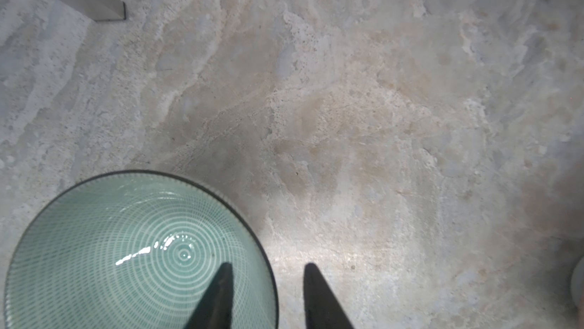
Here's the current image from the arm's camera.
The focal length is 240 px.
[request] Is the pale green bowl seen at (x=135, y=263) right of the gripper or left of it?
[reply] left
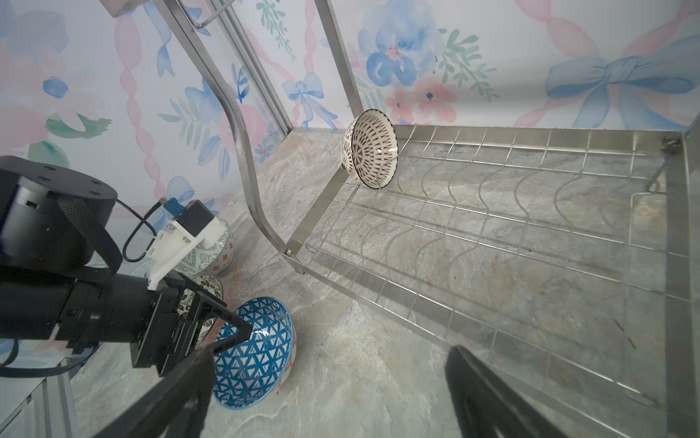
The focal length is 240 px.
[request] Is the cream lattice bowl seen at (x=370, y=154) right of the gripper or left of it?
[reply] right
